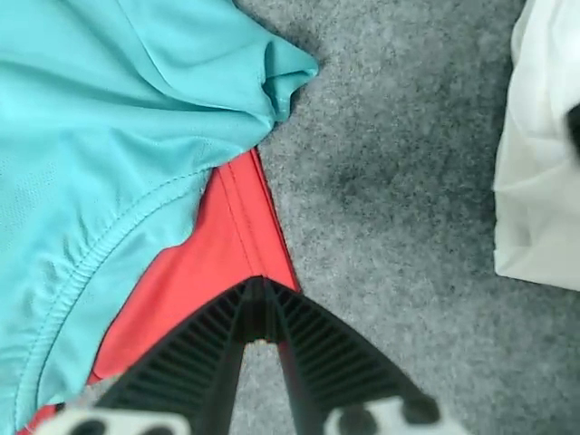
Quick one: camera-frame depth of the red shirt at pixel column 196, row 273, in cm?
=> 18.8
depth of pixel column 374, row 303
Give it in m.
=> 0.183
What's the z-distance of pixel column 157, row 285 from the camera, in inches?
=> 7.5
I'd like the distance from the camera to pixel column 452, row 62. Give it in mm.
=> 168
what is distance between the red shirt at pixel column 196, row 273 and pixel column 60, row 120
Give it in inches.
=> 3.4
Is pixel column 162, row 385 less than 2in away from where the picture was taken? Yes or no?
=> No.
